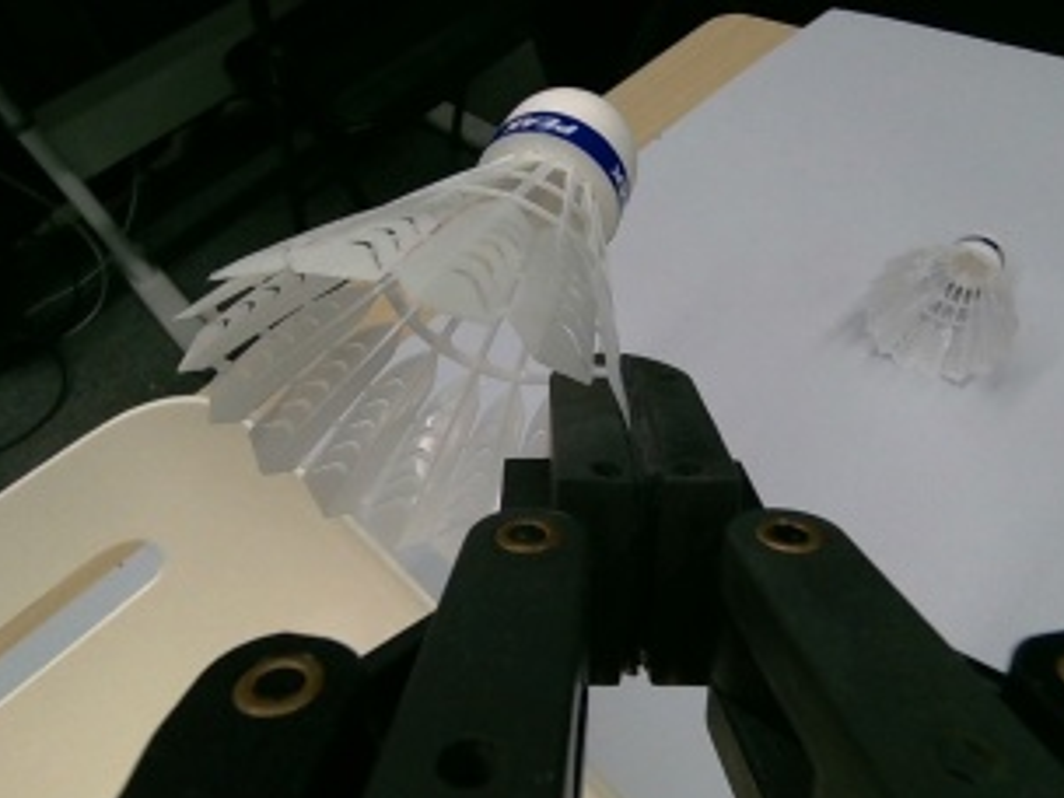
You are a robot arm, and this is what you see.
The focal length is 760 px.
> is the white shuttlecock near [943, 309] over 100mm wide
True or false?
False
